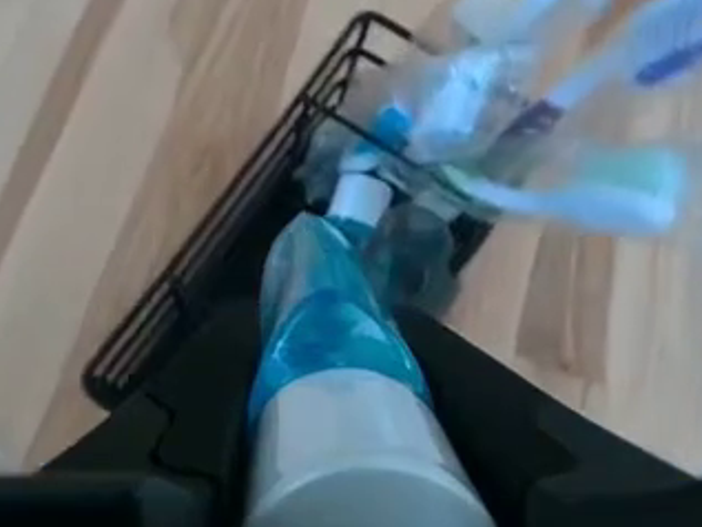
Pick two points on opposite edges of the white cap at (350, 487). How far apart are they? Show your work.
Physical span ~ 1.8 cm
Endpoints: (251, 487), (470, 487)
Span in the image = 470 - 251 = 219 px
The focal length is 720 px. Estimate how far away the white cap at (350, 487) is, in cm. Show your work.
Depth = focal length * physical span / span in the image = 720 * 1.8 / 219 = 5.9 cm
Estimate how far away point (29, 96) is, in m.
0.34
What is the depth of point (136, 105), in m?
0.34
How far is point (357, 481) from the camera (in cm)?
5.6
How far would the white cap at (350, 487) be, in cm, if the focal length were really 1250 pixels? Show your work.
Depth = focal length * physical span / span in the image = 1250 * 1.8 / 219 = 10.3 cm
